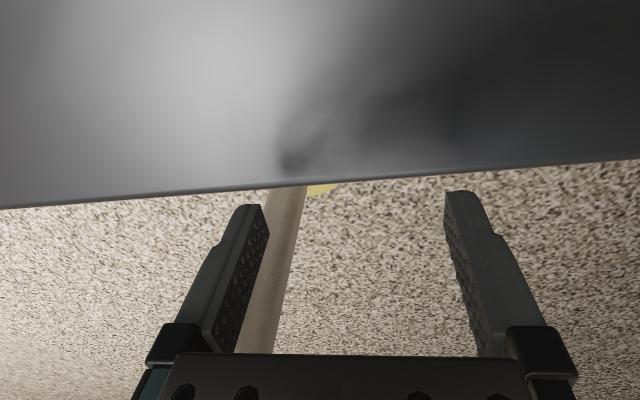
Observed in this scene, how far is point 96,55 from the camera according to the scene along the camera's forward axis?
12.5cm

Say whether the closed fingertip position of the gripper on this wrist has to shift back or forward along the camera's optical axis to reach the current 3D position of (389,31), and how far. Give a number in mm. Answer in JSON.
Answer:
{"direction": "back", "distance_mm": 19}

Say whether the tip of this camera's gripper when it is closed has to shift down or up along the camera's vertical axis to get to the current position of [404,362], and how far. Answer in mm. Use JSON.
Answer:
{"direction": "down", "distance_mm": 25}

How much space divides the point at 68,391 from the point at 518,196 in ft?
11.633

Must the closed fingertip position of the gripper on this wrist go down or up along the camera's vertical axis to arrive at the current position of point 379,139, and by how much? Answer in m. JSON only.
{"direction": "up", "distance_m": 0.030}

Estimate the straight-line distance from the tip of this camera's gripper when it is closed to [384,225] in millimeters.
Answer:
1192

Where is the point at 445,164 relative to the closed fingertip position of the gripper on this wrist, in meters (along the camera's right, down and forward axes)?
(0.040, -0.020, 0.010)

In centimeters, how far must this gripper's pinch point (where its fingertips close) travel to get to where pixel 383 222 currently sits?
118.2

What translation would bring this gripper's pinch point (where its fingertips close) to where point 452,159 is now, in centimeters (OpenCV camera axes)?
(4.3, -2.2, 0.8)

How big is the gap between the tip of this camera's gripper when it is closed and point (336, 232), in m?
1.220

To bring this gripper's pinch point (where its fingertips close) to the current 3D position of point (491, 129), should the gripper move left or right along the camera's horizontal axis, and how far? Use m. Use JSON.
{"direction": "right", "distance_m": 0.054}

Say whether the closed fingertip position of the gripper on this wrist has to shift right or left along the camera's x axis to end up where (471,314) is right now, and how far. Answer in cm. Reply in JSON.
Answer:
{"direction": "right", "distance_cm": 2.9}

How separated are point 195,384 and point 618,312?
2003mm

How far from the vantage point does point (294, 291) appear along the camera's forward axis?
1611mm

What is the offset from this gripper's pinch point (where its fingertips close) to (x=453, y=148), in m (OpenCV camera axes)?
(0.042, -0.026, 0.005)

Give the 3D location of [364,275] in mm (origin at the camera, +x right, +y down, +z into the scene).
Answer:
(198, 336, 1489)

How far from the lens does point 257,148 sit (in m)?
0.143

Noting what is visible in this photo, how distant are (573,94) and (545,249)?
142.9cm

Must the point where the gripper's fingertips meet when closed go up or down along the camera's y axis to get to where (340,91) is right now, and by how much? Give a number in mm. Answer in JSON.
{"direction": "up", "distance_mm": 46}

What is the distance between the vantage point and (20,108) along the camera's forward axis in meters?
0.142
